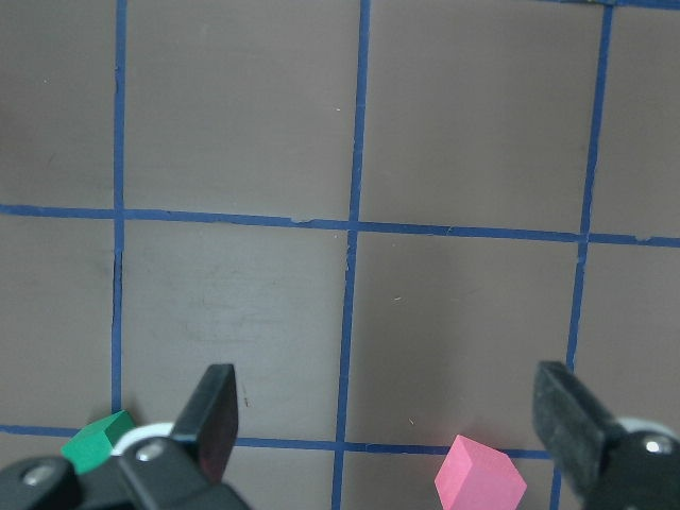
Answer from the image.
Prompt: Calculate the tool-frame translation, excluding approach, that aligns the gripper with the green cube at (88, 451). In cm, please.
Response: You'd move 26.5 cm left and 21.0 cm down.

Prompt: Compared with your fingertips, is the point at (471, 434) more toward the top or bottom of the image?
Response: The point at (471, 434) is closer to the bottom edge than the fingertips.

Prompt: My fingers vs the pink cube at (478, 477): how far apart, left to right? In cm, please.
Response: 10.6 cm right, roughly.

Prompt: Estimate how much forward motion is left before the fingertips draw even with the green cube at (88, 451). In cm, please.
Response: Still 26.8 cm.

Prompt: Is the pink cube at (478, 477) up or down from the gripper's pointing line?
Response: Move down.

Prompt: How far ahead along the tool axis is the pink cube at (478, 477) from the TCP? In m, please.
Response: That'd be 0.273 m.

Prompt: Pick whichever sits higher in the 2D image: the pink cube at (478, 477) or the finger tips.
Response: In the 2D image, the finger tips appear higher than the pink cube at (478, 477).

